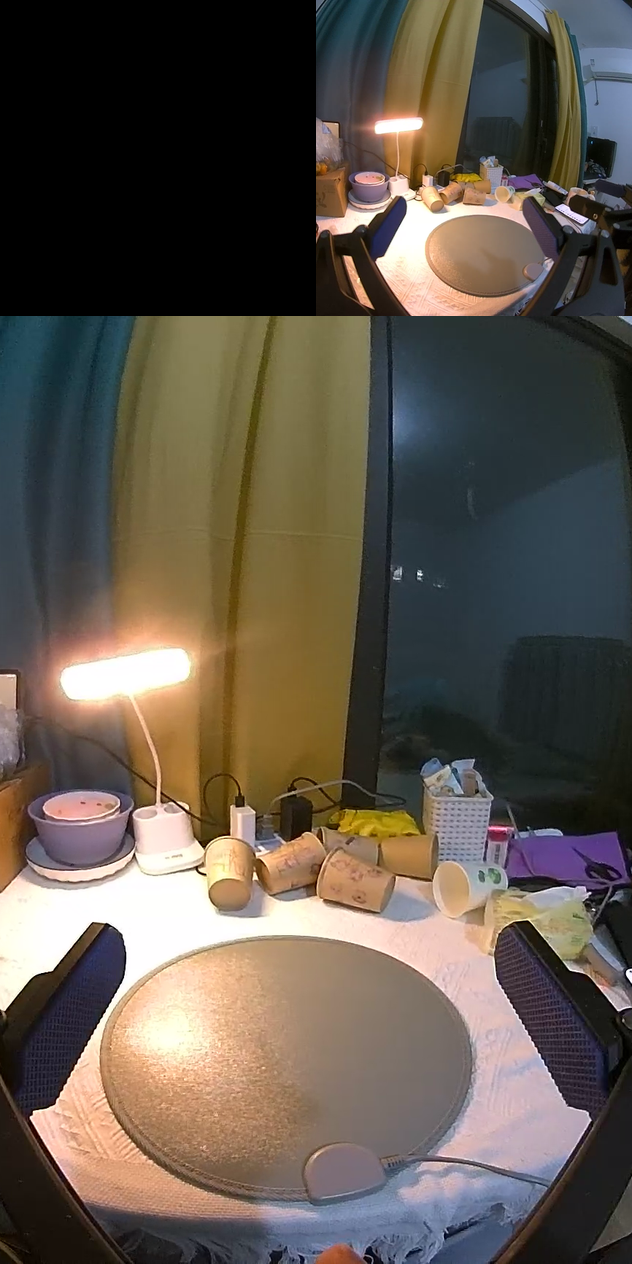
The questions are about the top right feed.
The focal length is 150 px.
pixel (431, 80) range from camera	53.9 centimetres
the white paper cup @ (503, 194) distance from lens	61.0 centimetres
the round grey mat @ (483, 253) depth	31.3 centimetres
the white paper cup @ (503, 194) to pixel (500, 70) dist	89.0 centimetres
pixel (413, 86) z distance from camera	47.8 centimetres
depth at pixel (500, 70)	96.9 centimetres
